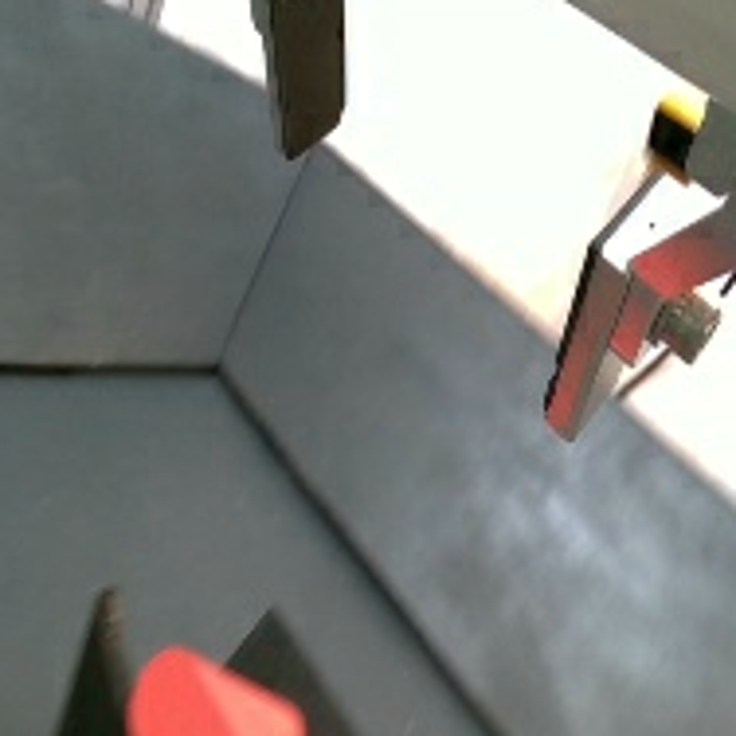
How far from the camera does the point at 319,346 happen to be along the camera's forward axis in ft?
1.65

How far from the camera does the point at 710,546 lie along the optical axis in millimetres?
396

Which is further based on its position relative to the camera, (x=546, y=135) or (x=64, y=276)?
(x=546, y=135)

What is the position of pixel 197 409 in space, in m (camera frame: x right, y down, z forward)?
(-0.127, 0.023, 0.463)

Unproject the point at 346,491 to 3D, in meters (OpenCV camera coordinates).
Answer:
(-0.015, 0.066, 0.441)

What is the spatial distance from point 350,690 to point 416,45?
493 mm

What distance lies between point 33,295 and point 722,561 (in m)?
0.46

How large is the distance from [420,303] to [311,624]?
230 millimetres

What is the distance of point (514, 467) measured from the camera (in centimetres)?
43.7

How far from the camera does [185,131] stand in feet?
1.65

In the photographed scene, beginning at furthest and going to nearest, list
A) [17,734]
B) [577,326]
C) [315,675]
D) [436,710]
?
[436,710], [315,675], [17,734], [577,326]

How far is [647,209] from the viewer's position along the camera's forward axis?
9.8 cm

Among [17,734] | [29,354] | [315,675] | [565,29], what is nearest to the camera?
[17,734]

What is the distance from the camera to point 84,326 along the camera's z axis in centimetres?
41.8

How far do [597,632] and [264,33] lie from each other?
0.34 metres

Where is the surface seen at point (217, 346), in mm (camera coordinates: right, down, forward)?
(-123, -13, 507)

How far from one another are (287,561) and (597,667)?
198 millimetres

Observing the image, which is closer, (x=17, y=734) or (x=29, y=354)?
(x=17, y=734)

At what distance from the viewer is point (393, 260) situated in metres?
0.54

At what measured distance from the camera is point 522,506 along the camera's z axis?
422 mm

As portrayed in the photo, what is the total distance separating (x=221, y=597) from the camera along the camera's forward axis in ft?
1.12

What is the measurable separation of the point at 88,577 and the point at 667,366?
461mm

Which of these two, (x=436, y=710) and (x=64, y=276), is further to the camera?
(x=64, y=276)
